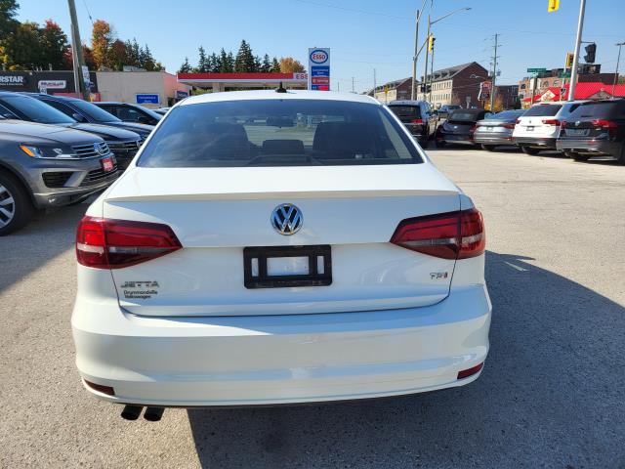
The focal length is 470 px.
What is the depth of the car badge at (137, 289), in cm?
174.5
